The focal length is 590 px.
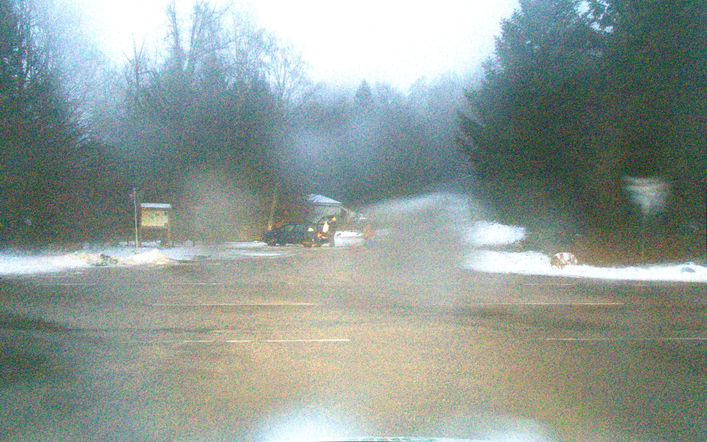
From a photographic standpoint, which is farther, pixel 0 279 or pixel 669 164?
pixel 669 164

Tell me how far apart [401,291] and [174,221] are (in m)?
32.1

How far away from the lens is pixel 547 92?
33.1m

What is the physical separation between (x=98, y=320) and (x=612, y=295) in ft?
32.8

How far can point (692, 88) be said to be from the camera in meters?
31.9

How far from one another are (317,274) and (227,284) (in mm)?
3843

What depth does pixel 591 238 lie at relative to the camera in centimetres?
2304

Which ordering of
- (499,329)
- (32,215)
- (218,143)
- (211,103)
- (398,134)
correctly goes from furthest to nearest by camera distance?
1. (398,134)
2. (218,143)
3. (211,103)
4. (32,215)
5. (499,329)

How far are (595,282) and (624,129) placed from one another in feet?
60.8

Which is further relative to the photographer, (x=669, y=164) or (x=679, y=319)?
(x=669, y=164)

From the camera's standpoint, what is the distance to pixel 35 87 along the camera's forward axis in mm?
21417

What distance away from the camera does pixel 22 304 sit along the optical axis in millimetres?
10644

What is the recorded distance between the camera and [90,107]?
25.6 m

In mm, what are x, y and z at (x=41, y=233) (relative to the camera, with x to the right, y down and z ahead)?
(-13585, 662, 25434)

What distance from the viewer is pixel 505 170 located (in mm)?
35329

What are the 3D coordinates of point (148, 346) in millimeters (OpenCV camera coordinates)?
(-2570, 1503, 7258)

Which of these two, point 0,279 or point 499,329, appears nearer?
point 499,329

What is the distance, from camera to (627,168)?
33.2 m

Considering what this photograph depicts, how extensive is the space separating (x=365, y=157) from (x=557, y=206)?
1356 inches

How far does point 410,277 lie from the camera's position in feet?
55.6

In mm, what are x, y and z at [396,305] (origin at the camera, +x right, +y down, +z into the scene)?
(680, 1546, 10970)

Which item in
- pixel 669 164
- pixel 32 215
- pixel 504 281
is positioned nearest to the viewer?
pixel 504 281

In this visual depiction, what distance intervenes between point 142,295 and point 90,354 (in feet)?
16.6
